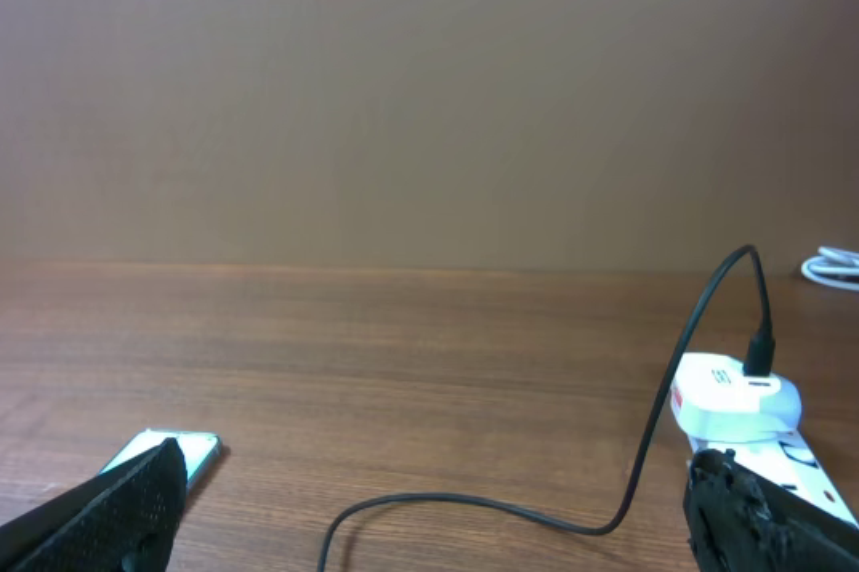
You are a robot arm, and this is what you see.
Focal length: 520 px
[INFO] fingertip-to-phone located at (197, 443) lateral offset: left by 171 millimeters
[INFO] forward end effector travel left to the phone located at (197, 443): 213 millimeters
